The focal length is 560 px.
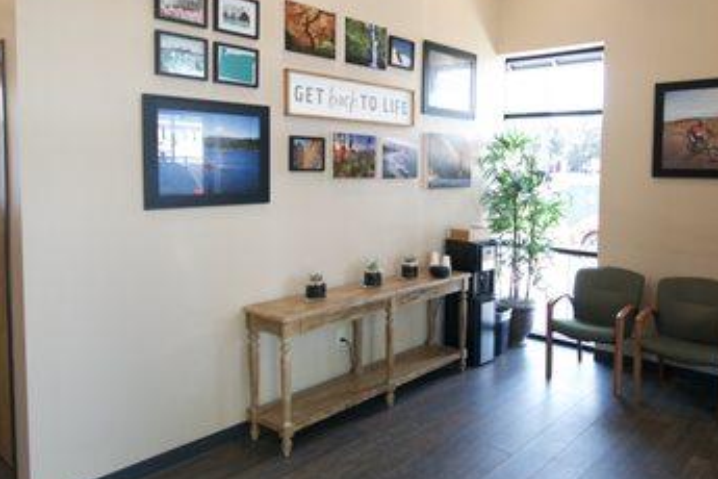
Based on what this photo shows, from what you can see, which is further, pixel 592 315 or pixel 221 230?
pixel 592 315

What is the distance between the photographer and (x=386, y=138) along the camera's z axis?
422 cm

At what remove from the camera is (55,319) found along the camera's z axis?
2.82m

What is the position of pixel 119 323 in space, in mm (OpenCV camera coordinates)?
(-1172, 402, 3014)

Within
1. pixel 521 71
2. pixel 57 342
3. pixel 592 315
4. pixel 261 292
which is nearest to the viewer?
pixel 57 342

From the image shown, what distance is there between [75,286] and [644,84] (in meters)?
4.11

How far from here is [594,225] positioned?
491 centimetres

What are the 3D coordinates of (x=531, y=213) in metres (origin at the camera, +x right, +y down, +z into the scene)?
(1.52, -0.24, 4.80)

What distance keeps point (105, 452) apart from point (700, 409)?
363 cm

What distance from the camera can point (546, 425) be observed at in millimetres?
3586

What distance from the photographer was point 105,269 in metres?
2.93

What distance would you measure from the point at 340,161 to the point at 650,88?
253 cm

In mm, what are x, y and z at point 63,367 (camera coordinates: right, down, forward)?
(-1360, 580, 2876)

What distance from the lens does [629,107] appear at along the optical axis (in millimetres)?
4308

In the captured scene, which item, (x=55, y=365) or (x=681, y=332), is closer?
(x=55, y=365)

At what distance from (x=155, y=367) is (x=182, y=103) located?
140 cm

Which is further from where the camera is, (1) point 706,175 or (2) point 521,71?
(2) point 521,71

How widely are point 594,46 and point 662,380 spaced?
277 cm

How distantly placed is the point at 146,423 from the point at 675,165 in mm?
3953

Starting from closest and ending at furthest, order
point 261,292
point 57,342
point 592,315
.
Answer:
1. point 57,342
2. point 261,292
3. point 592,315

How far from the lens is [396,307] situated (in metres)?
3.98

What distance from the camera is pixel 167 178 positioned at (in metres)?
3.07

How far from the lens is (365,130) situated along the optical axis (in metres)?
4.06
